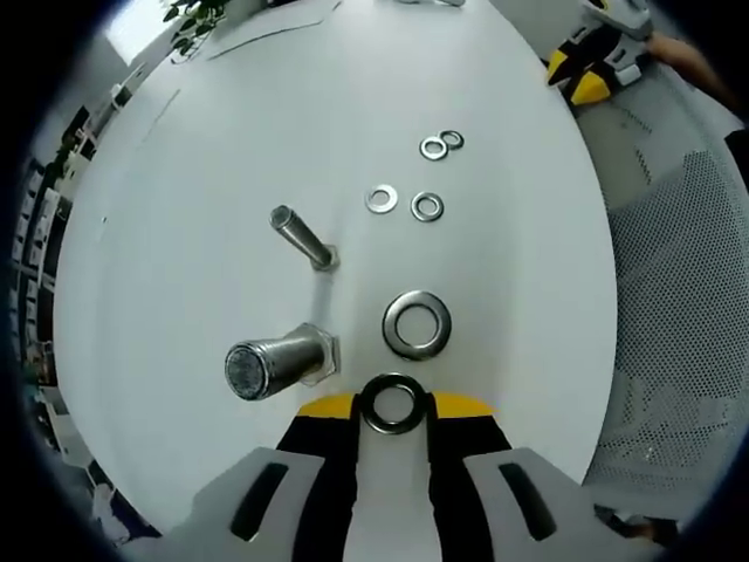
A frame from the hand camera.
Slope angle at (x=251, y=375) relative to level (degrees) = 5
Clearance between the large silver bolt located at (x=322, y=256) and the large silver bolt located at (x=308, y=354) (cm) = 3.0
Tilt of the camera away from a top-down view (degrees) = 11
